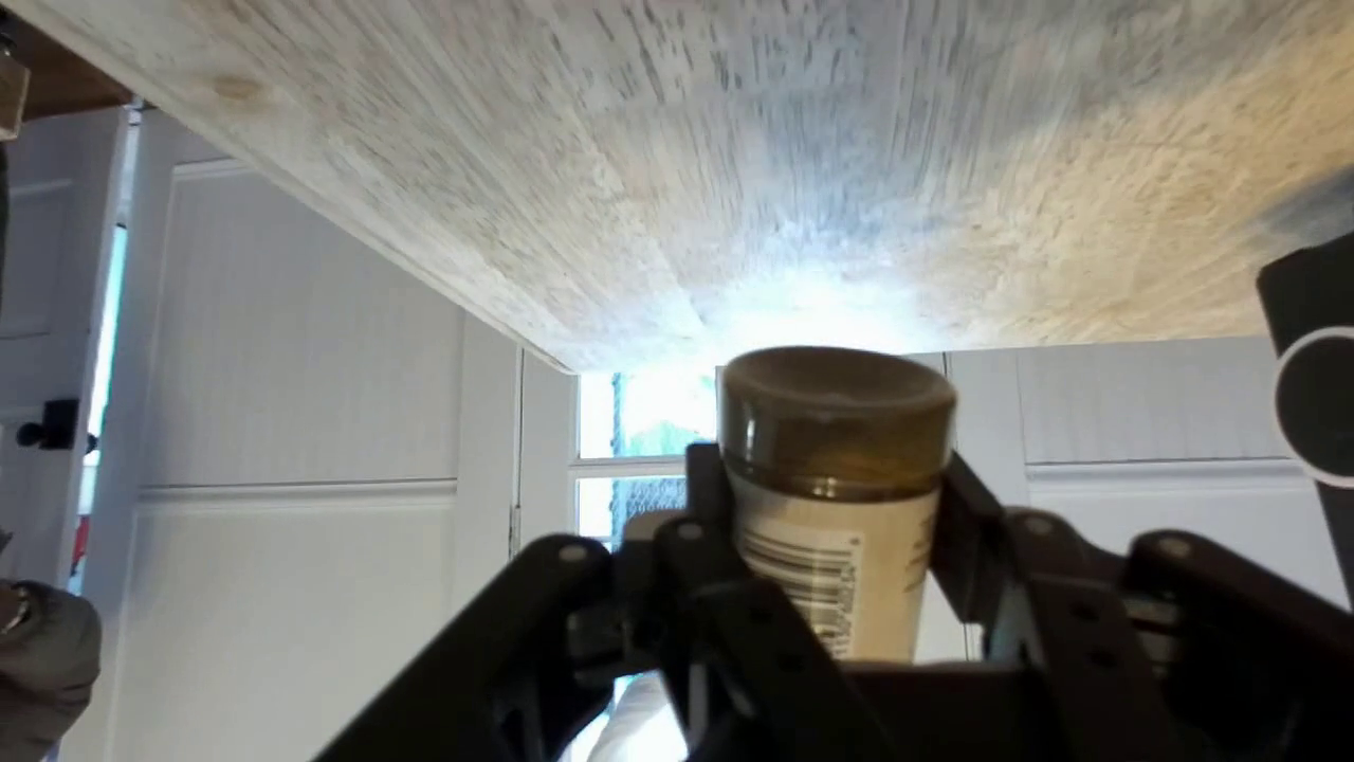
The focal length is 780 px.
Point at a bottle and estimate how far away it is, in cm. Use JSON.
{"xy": [834, 414], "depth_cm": 12.8}
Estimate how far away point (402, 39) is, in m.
0.167
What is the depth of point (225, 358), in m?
1.705
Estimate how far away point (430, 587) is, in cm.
158.6
